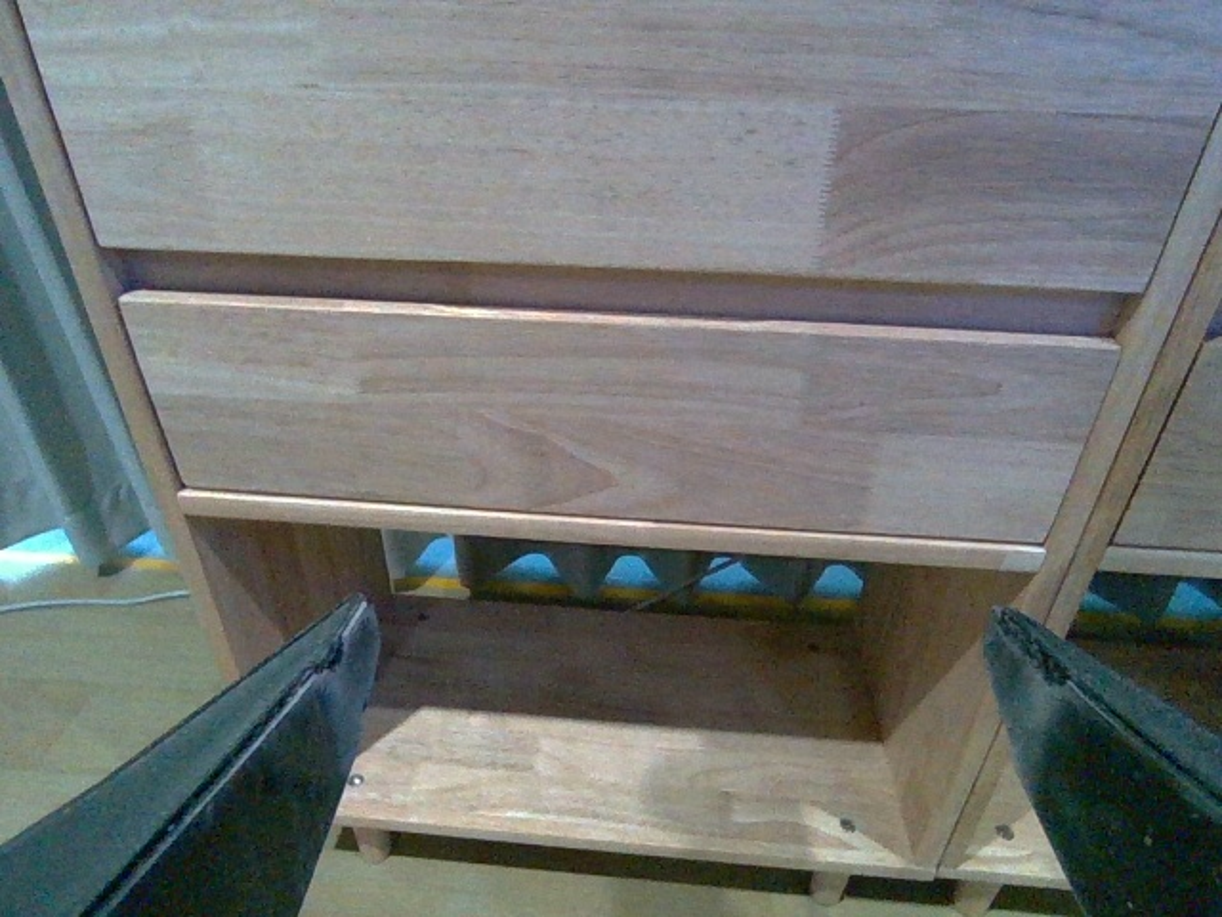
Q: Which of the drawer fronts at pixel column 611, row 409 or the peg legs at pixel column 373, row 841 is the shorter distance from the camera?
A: Of the two, the drawer fronts at pixel column 611, row 409 and the peg legs at pixel column 373, row 841, the one nearest the camera is the drawer fronts.
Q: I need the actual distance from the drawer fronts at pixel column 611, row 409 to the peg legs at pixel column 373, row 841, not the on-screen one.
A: The segment joining the drawer fronts at pixel column 611, row 409 and the peg legs at pixel column 373, row 841 has a length of 0.55m.
